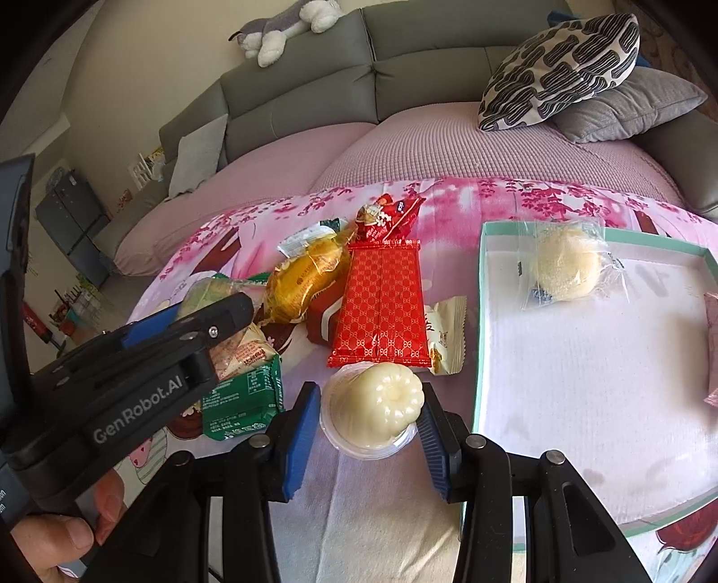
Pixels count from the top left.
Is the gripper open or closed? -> Open, with its jaws apart.
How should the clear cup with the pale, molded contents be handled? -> Gently, without squeezing it hard.
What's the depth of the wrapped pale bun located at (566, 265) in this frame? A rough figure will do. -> ~6 in
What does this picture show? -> A wrist or hand-held gripper camera looks over a table with a pink floral cloth, wrapped snacks and a shallow white tray, with a grey and pink sofa behind.
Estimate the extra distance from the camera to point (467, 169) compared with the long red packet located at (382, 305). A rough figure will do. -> ~6 in
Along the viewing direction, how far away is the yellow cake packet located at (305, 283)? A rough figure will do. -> ~9 in
